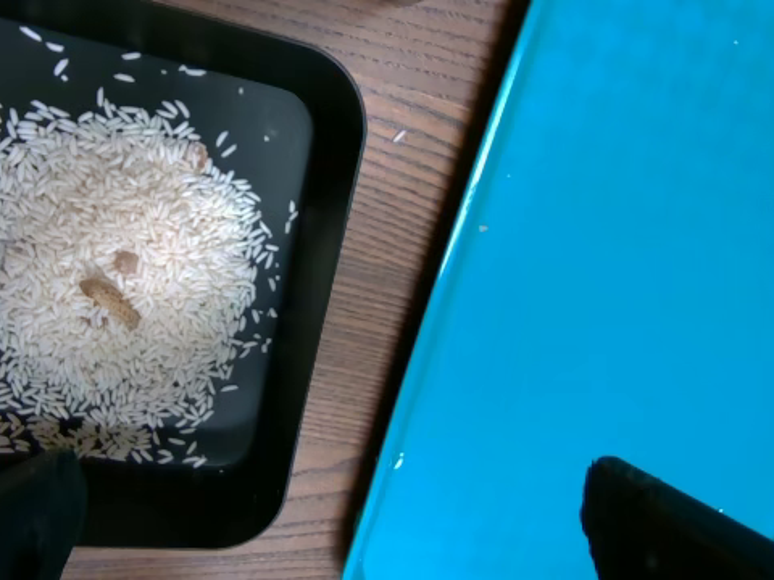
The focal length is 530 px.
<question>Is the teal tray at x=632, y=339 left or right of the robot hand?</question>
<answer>right</answer>
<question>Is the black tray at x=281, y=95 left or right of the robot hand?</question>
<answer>left</answer>
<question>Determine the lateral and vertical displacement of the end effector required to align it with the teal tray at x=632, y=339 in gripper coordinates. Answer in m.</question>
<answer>right 0.155 m, down 0.069 m</answer>
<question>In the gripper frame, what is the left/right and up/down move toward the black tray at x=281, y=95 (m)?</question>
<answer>left 0.020 m, up 0.051 m</answer>
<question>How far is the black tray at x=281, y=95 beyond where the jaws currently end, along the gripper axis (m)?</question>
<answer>approximately 0.143 m</answer>
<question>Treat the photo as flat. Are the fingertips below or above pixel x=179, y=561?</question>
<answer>above</answer>
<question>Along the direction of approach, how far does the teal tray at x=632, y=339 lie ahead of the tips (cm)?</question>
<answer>approximately 16.2 cm</answer>
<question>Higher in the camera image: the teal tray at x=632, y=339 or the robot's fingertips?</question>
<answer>the teal tray at x=632, y=339</answer>
